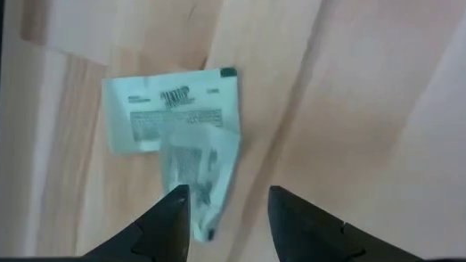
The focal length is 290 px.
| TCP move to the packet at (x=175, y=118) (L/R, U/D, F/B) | left: 2 cm, then up: 2 cm, then forward: 3 cm |
